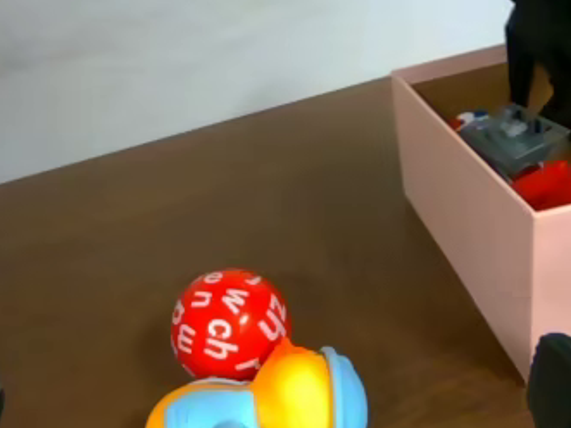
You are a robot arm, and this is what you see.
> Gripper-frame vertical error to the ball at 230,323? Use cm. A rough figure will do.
Down: 13 centimeters
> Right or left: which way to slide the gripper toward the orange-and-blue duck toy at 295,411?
Right
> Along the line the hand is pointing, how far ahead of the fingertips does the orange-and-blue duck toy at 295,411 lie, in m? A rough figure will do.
0.10 meters
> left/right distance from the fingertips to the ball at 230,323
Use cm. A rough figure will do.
Left: 2 centimeters
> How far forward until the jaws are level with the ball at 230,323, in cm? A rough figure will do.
15 centimeters
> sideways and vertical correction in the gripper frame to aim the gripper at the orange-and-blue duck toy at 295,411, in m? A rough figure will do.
Right: 0.01 meters, down: 0.13 meters
